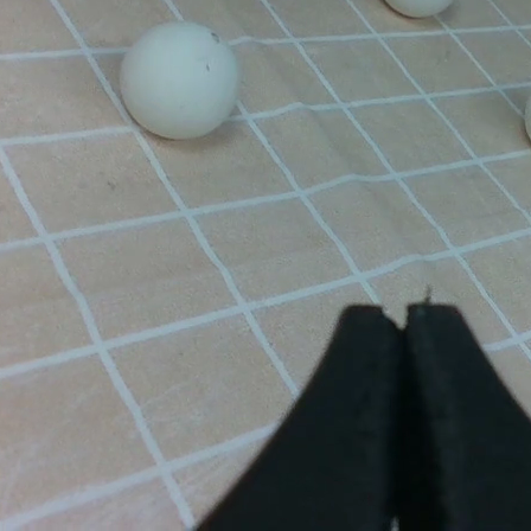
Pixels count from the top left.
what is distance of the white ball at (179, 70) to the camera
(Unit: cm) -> 33.8 cm.
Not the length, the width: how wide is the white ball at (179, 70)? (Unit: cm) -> 3.7 cm.
